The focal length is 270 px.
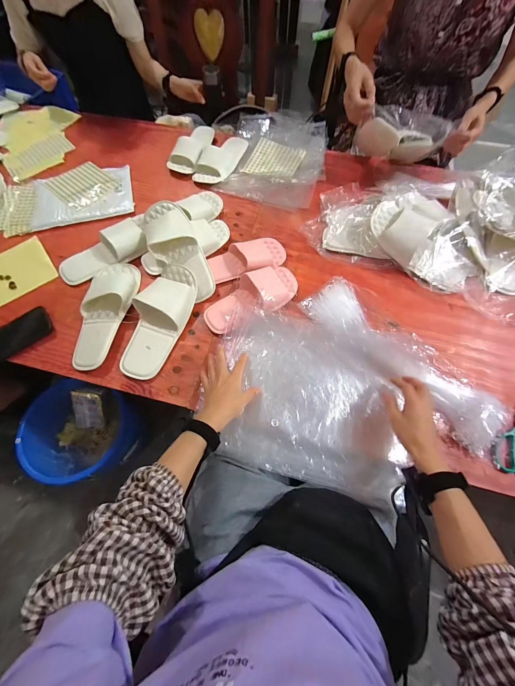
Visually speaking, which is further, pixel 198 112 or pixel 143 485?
pixel 198 112

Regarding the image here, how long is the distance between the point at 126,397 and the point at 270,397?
535 millimetres

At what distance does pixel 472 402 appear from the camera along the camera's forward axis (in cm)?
50.9

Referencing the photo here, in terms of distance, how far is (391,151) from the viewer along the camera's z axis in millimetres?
754

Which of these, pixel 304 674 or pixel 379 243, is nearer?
pixel 304 674

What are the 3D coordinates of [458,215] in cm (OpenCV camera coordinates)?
(50.6, -32.2, 67.8)

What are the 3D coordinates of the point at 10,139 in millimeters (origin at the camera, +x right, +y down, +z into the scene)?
(-824, -678, 898)

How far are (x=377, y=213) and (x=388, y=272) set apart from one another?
14.4 centimetres

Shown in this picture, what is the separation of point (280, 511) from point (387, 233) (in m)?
0.64

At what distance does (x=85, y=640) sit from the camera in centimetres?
21.5

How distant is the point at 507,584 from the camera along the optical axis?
11.23 inches

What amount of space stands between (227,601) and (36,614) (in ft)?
0.63

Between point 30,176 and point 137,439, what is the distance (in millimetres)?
879

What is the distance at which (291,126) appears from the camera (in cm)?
92.0

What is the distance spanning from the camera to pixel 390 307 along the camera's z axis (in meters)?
0.63

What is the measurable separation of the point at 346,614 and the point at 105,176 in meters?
1.11

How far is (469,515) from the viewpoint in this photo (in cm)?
34.4

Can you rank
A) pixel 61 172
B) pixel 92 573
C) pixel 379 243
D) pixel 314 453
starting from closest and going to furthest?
pixel 92 573 < pixel 314 453 < pixel 379 243 < pixel 61 172

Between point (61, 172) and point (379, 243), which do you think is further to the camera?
point (61, 172)

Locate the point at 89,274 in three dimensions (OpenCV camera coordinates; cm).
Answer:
(-42.2, -17.1, 67.5)

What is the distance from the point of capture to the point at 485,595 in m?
0.28

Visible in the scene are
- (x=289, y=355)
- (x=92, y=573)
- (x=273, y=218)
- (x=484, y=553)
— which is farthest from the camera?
(x=273, y=218)

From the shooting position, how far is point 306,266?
68.3 cm
